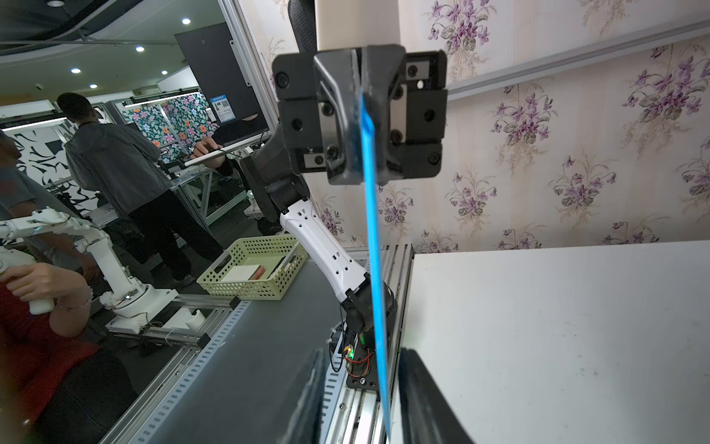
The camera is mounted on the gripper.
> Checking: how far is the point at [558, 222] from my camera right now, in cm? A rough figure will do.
63 cm.
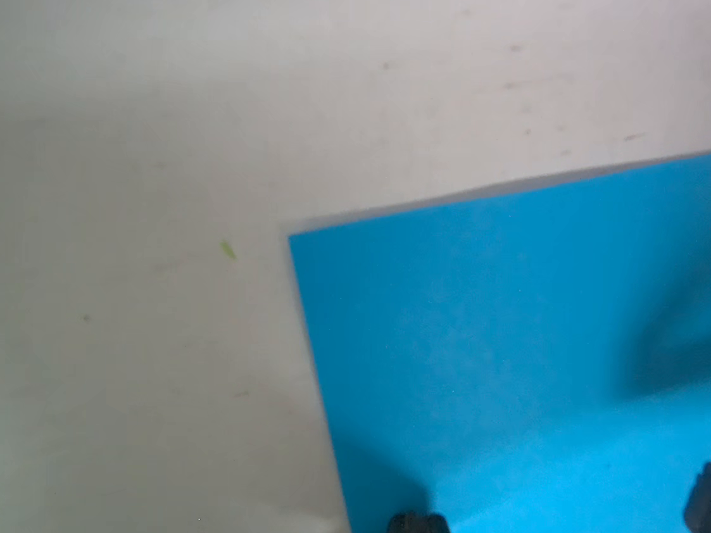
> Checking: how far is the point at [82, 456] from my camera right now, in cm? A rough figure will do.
8 cm.
